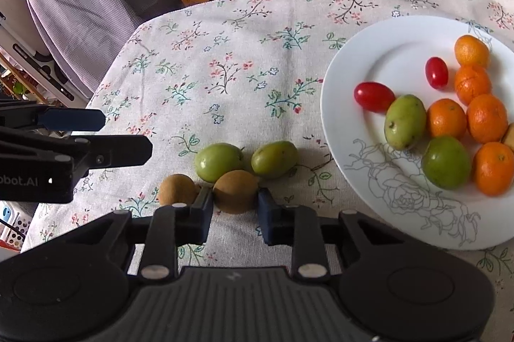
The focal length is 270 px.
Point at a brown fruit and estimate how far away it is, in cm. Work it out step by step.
Pixel: (235, 191)
Endpoints: (235, 170), (235, 214)
Span in the image = 214 - 170 = 44 px
Physical span ≈ 2.5 cm
Distance = focal length × physical span / span in the image = 270 × 2.5 / 44 = 15.3 cm
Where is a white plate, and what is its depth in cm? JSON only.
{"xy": [349, 89], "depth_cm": 18.2}
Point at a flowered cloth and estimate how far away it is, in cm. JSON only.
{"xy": [237, 69], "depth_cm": 25.5}
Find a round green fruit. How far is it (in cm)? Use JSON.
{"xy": [445, 162], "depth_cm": 11.1}
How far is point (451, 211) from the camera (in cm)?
10.9
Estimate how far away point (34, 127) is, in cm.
16.1
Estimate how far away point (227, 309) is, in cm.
4.6
